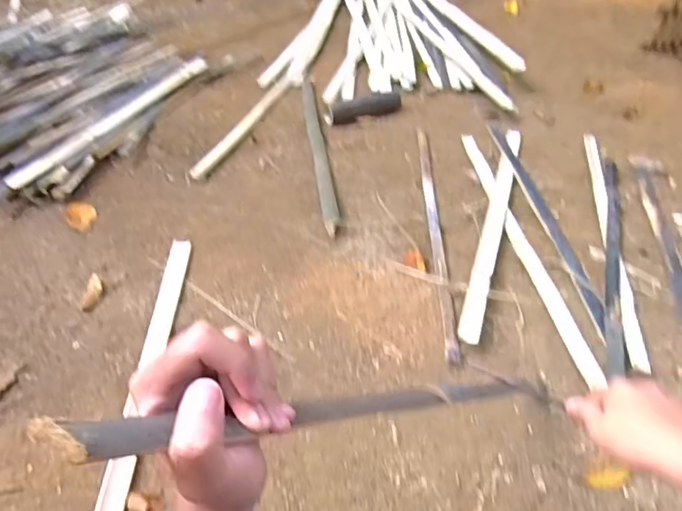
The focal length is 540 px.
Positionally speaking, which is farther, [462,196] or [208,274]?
[462,196]

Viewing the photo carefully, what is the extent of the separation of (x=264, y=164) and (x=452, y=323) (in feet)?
2.427

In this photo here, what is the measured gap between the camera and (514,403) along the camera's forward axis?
0.926 meters

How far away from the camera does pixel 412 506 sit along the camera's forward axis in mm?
802

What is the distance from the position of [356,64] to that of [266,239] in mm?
1136

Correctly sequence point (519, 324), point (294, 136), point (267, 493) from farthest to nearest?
point (294, 136) → point (519, 324) → point (267, 493)

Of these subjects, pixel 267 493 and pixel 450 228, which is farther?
pixel 450 228

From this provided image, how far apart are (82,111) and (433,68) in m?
1.241

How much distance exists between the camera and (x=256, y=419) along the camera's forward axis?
0.930 ft

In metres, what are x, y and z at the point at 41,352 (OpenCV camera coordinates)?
(-0.575, 0.187, 1.011)

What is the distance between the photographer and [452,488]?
0.825 meters

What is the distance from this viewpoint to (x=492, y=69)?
206.3 cm

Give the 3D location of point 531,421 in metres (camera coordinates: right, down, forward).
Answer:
(0.314, 0.275, 0.904)

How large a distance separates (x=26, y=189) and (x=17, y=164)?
0.092 metres

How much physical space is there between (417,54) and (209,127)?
96.2 cm

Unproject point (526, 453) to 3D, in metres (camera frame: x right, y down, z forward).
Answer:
(0.293, 0.314, 0.866)

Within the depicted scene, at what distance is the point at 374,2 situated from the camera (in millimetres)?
2705

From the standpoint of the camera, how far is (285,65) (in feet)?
6.735

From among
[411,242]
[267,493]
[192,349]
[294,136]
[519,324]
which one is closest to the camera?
[192,349]

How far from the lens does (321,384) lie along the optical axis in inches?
38.17

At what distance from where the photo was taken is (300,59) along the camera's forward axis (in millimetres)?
2107

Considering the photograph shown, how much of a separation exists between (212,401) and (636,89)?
2.218m

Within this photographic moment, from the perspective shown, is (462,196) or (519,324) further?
(462,196)
